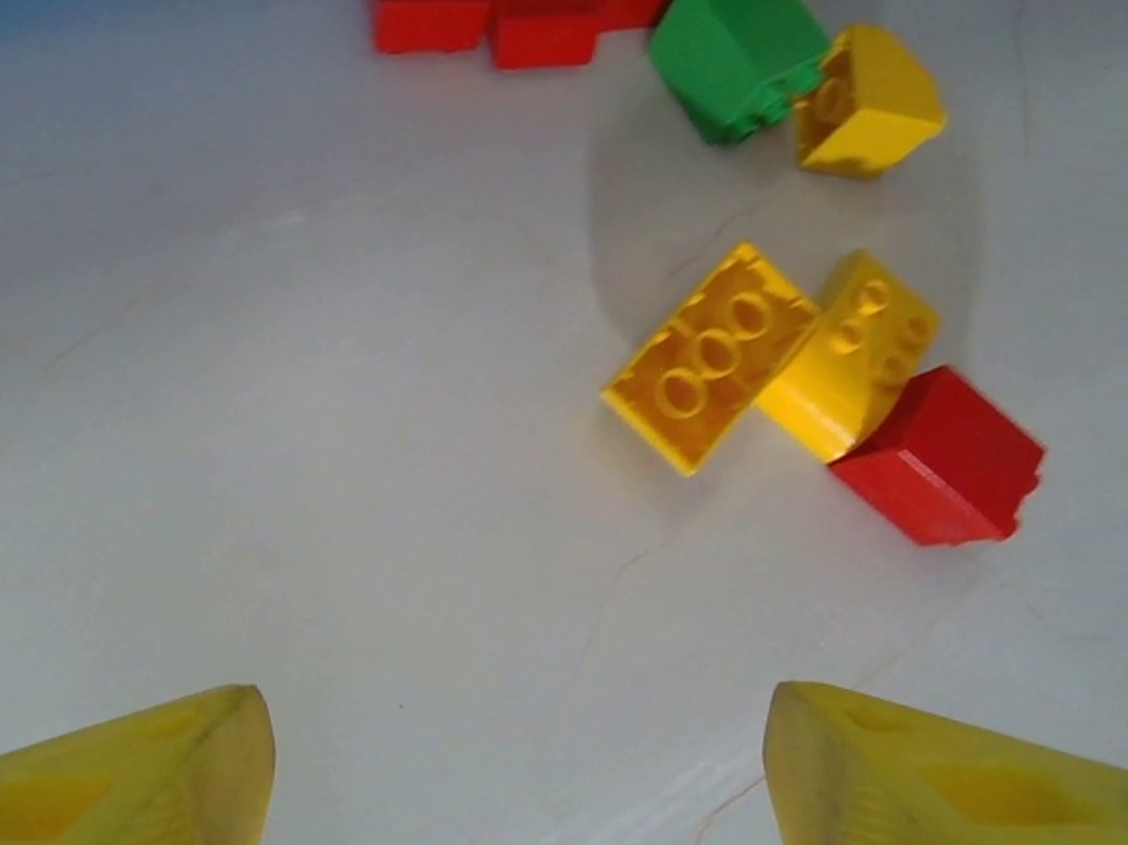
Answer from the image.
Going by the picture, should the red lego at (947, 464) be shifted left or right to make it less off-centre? left
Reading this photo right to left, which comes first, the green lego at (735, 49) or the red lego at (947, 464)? the red lego
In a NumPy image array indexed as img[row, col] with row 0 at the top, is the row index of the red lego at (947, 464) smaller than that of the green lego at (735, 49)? no
